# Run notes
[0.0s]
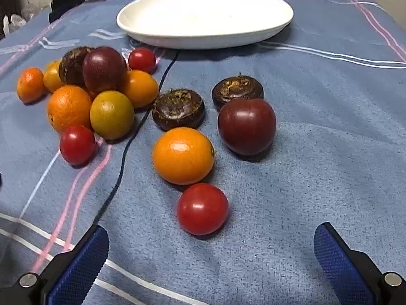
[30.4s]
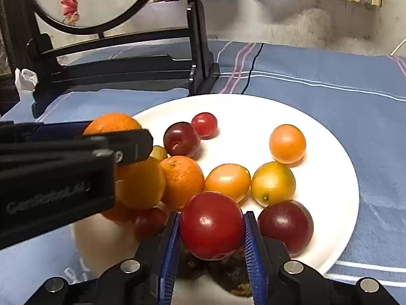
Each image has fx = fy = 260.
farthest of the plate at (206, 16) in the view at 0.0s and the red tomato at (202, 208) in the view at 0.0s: the plate
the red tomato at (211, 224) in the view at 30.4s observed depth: 104 millimetres
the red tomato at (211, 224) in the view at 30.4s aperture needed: 28 millimetres
